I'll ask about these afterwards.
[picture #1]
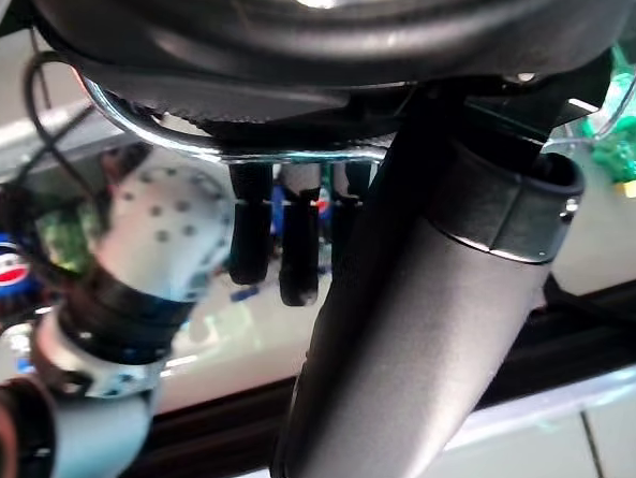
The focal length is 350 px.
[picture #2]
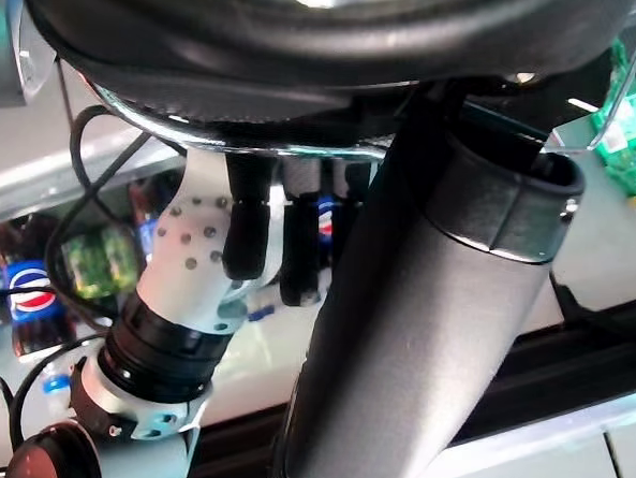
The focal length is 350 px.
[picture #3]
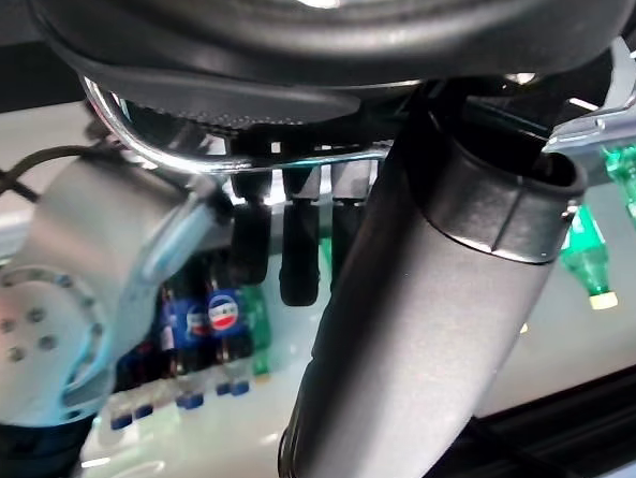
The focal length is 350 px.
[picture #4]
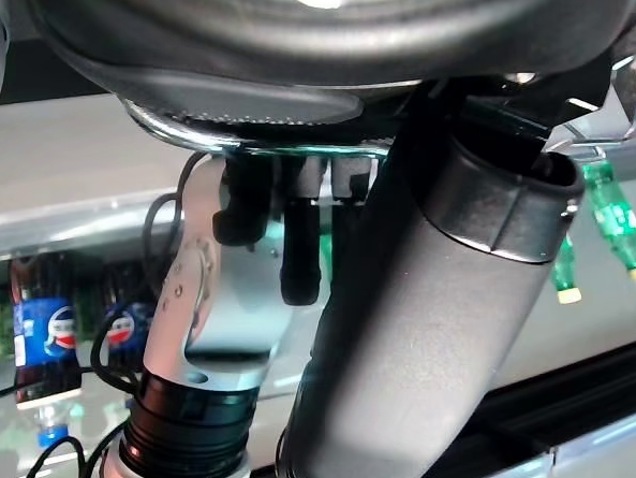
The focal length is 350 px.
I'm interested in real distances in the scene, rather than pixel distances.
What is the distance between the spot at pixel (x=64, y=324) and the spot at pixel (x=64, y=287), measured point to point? 4.6 cm.
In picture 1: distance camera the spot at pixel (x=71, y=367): 20.9 cm.
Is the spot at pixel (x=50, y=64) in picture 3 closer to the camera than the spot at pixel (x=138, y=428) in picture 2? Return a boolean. False
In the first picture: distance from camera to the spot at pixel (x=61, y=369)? 20.8 cm.
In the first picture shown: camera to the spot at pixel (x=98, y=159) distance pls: 43.5 cm.
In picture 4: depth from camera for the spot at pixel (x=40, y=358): 43.1 cm.
